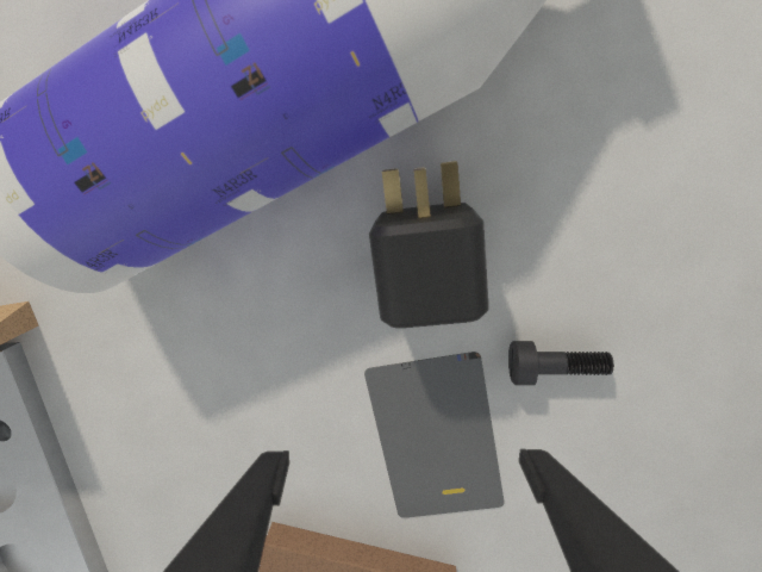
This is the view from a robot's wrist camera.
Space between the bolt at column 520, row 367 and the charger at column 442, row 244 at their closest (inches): 1
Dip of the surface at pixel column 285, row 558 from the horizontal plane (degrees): 0
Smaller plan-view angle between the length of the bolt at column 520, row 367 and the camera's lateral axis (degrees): 2
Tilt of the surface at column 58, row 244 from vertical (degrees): 61
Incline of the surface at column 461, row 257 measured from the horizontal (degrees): 3
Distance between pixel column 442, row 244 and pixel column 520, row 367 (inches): 3
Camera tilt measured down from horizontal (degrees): 72
